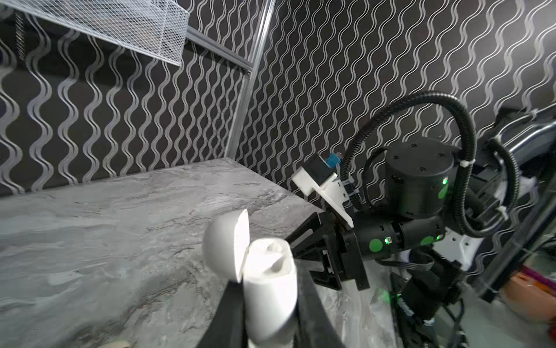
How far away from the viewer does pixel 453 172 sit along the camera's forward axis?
0.197 metres

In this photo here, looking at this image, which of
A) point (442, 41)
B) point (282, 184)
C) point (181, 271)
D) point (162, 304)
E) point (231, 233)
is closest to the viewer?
point (231, 233)

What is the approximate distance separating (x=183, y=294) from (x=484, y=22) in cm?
93.9

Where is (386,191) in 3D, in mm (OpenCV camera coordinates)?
(132, 31, 226)

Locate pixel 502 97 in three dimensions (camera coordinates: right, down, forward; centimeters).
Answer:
(63.5, -16.7, 53.6)

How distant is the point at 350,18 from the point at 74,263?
92.7cm

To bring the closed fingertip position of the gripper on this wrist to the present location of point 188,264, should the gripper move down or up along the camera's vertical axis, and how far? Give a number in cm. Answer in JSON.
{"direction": "down", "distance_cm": 12.5}

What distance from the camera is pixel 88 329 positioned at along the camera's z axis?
0.237 meters

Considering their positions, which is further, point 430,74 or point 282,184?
point 282,184

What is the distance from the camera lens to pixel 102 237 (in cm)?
35.1

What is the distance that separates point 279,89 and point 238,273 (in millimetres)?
845

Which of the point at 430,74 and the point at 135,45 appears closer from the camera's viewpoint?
the point at 135,45

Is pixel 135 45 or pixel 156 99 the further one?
pixel 156 99

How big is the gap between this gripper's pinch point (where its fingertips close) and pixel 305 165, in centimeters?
16.2

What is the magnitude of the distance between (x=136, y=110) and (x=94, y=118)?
97mm

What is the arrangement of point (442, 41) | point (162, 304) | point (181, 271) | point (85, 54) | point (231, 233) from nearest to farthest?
point (231, 233), point (162, 304), point (181, 271), point (85, 54), point (442, 41)

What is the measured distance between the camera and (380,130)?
680 mm

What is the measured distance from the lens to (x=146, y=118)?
571mm

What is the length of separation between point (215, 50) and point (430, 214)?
2.316 feet

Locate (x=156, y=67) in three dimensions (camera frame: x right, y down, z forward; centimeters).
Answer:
(-32.8, -25.0, 54.5)

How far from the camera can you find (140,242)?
1.204ft

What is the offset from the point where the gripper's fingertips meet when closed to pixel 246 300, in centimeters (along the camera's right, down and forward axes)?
(-0.8, -0.6, -2.7)

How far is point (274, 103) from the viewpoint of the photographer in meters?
0.861

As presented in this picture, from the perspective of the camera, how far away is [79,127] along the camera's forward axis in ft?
1.455

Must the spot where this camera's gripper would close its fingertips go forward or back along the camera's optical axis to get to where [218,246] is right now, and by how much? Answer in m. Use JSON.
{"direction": "back", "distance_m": 0.021}

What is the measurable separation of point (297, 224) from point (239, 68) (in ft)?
2.102

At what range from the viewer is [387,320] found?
399 millimetres
